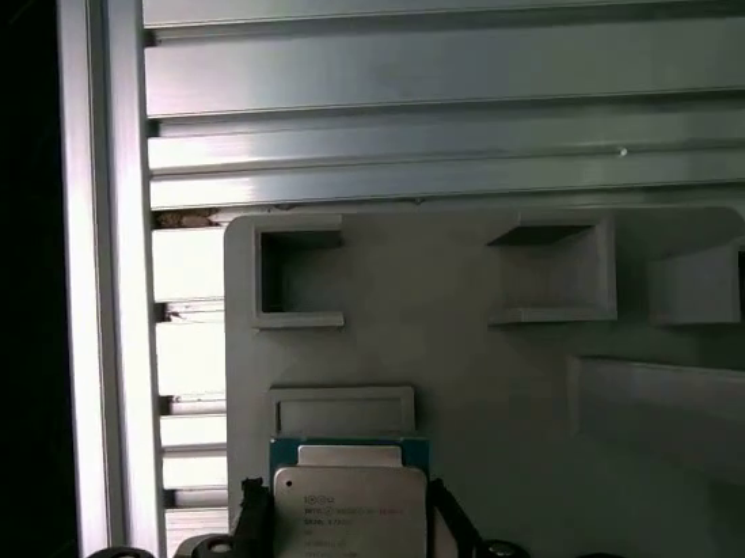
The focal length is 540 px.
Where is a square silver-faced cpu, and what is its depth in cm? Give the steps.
Location: (350, 522)
Edge pixels: (276, 536), (425, 536)
Apparent size = 425 - 276 = 149 px
Actual size ≈ 4.0 cm
Depth = focal length · actual size / apparent size = 540 · 4.0 / 149 = 14.5 cm
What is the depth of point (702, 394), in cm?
13.9
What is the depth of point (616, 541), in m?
0.217
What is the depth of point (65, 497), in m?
1.054
